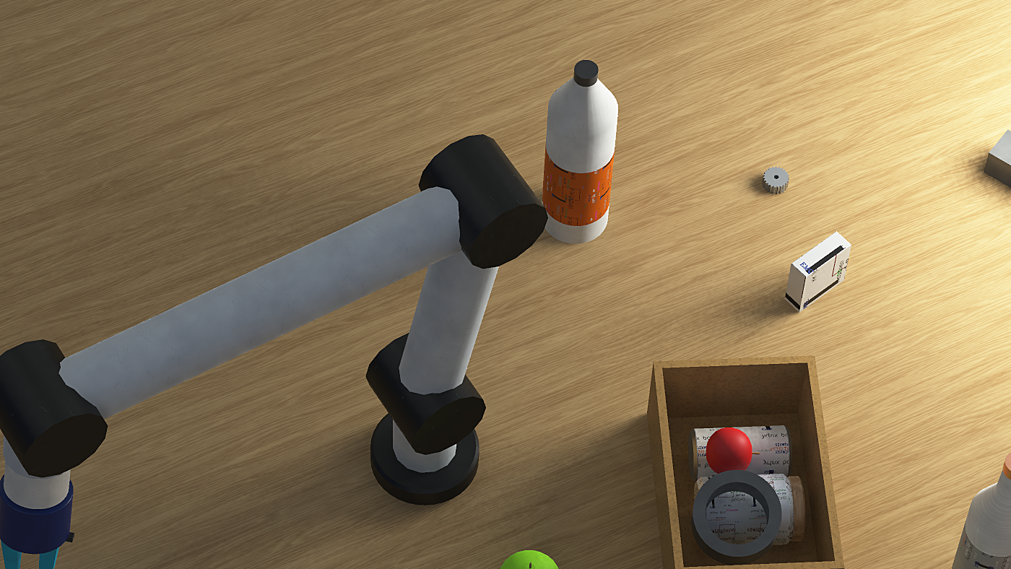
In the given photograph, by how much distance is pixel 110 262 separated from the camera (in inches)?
160.43

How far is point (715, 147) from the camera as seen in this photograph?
4.21 m

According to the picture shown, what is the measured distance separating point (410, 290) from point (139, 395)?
69.1 centimetres

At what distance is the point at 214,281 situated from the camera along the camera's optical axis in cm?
406.2

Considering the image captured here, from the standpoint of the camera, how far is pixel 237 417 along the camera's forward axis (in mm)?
3947

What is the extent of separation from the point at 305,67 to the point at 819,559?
39.54 inches

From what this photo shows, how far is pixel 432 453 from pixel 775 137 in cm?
71.9

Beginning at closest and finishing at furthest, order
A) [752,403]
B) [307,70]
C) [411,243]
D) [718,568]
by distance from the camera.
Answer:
[411,243] < [718,568] < [752,403] < [307,70]

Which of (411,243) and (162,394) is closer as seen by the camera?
(411,243)

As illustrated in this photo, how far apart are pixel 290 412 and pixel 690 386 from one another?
503mm

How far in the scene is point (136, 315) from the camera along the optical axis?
4.03m

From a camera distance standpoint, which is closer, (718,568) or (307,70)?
(718,568)

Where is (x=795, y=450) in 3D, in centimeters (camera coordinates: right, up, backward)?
(36.3, -20.7, -394.0)

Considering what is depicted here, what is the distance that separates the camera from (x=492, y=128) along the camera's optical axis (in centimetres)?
421.6

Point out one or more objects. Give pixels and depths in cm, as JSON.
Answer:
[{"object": "bottle", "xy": [579, 157], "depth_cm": 395.7}]

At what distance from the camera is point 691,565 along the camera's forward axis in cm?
384.2

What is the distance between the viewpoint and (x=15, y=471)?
346.3 centimetres

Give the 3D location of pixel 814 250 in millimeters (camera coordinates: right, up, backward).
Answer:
(394, 44, -4018)
